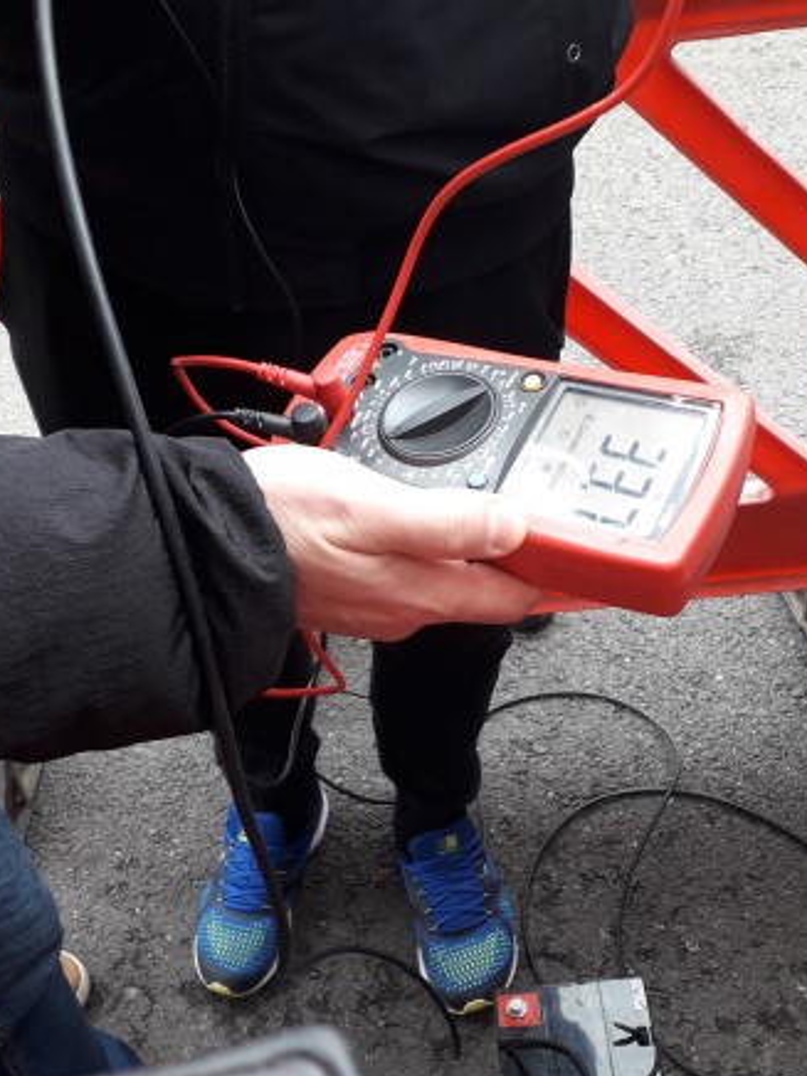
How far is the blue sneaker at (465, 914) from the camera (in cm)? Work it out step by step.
Edges: (446, 826), (482, 1011)
Actual size parallel to the image plane ≈ 22.2 cm
Size in the image = √((482 - 446)² + (1011 - 826)²) = 188 px
Focal length ≈ 1230 px
Distance = focal length · actual size / size in the image = 1230 · 22.2 / 188 = 145.2 cm
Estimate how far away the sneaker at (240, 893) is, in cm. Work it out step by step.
Edges: (320, 789), (250, 995)
Actual size parallel to the image plane ≈ 26.3 cm
Size in the image = √((320 - 250)² + (995 - 789)²) = 218 px
Distance = focal length · actual size / size in the image = 1230 · 26.3 / 218 = 148.4 cm
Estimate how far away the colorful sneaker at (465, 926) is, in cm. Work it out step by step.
Edges: (446, 826), (482, 1011)
Actual size parallel to the image plane ≈ 22.2 cm
Size in the image = √((482 - 446)² + (1011 - 826)²) = 188 px
Distance = focal length · actual size / size in the image = 1230 · 22.2 / 188 = 145.2 cm
